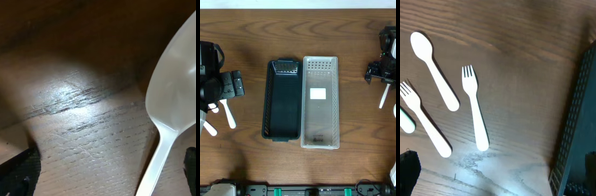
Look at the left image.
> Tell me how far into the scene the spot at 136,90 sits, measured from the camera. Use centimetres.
~8.1 centimetres
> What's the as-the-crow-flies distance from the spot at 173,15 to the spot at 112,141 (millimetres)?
~68 millimetres
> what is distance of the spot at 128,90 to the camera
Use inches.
~3.2 inches
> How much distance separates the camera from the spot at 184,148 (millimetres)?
~106 millimetres
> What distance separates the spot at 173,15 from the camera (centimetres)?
~6.4 centimetres
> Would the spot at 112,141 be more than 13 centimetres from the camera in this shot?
no
